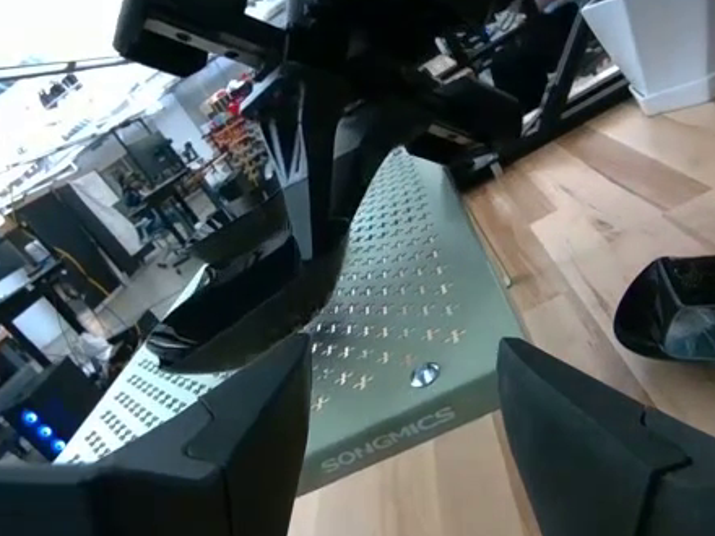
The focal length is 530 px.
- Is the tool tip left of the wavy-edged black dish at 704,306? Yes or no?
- yes
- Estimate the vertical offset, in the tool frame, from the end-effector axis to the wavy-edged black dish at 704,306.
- 0.066 metres down
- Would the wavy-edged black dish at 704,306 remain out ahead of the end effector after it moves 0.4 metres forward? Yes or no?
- no
